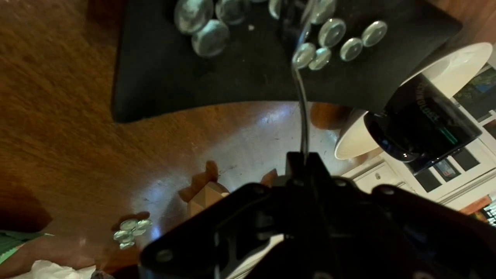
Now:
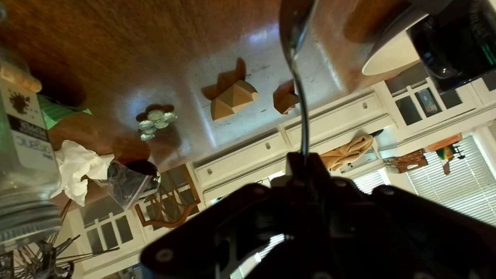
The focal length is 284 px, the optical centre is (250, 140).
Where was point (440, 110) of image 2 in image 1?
[458, 173]
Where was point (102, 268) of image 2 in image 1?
out of view
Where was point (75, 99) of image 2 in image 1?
[37, 224]
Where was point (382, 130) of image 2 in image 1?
hidden
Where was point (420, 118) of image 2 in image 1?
[439, 184]
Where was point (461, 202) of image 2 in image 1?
out of view
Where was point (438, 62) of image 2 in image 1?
[396, 149]
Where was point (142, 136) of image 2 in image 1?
[121, 245]
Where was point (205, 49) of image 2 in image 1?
[160, 163]
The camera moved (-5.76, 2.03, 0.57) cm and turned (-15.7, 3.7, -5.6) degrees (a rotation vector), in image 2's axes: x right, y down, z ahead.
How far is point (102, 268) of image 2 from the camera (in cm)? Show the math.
In image 1: out of view, so can't triangulate
Depth by eye: about 204.6 cm
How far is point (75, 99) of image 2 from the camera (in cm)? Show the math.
In image 1: (37, 224)
Lens distortion: small
Without the rotation = (37, 224) rotated by (15.7, -3.7, 5.6) degrees = (11, 124)
Parallax in x = 11 - 75 = -64 px
Pixels from centre = 11 - 250 = -239 px
Depth = (focal length * move right - pixels from centre * move ahead) / parallax = (284 * (-5.76) - (-239) * 0.57) / (-64) = (-1635.84 - (-136.23)) / (-64) = -1499.61 / (-64) = 23.4 cm
